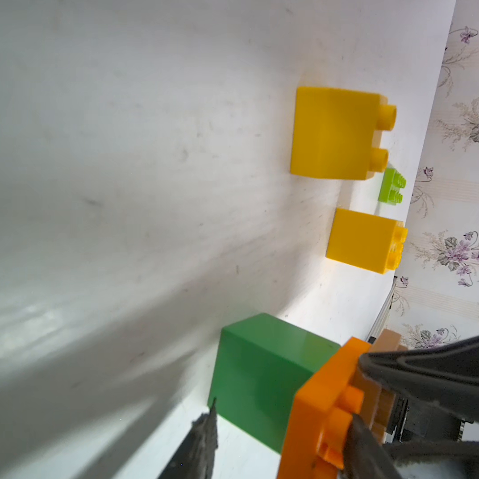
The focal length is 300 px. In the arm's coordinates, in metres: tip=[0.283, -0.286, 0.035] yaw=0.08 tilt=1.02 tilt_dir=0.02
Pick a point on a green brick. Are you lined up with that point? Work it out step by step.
Green brick: at (263, 375)
Where the gripper would land if lowered straight down: (278, 429)
Error right in the picture ≈ 0.009 m (as if seen from straight overhead; perspective puts the point's pixel left of the landing spot)
Error up in the picture ≈ 0.005 m
Picture right, in the arm's axes = (cos(yaw), sin(yaw)) = (cos(0.08), sin(0.08)) = (0.997, 0.080)
Picture up, in the arm's axes = (-sin(yaw), cos(yaw)) = (-0.080, 0.997)
Move = error right * picture right + error up * picture up = 0.009 * (0.997, 0.080) + 0.005 * (-0.080, 0.997) = (0.009, 0.006) m
New position = tip + move = (0.283, -0.286) + (0.009, 0.006) = (0.292, -0.280) m
Distance to move = sqrt(0.009^2 + 0.006^2) = 0.011 m
Lined up (within 0.02 m)? 0.011 < 0.02, so yes
